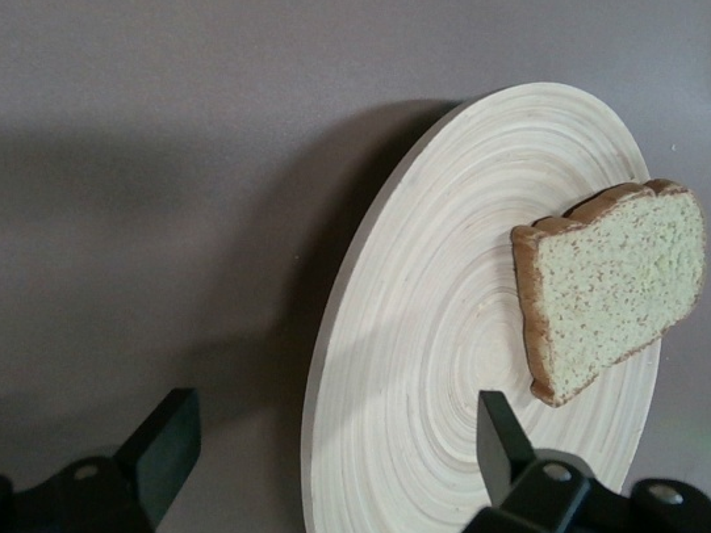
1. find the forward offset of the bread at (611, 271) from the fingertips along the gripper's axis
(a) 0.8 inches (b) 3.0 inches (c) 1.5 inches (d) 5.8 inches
(d)
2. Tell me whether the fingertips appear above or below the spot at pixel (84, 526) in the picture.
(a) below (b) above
(b)
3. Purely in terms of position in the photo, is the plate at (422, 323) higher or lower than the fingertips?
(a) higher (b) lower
(a)
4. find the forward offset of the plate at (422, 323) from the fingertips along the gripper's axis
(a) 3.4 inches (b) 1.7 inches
(a)
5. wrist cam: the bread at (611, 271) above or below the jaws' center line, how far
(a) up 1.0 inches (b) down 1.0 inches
(a)
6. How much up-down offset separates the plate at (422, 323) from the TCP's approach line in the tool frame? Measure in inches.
up 0.4 inches
